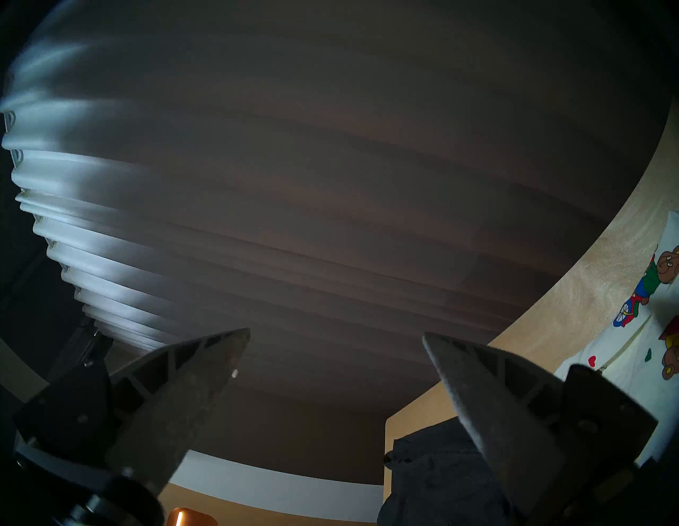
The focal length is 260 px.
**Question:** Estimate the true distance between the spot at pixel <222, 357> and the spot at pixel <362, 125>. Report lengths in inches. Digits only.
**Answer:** 27.9

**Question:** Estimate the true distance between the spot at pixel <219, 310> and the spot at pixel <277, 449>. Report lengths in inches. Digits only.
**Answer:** 53.0

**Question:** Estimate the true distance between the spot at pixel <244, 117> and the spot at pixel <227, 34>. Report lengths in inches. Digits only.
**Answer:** 8.6

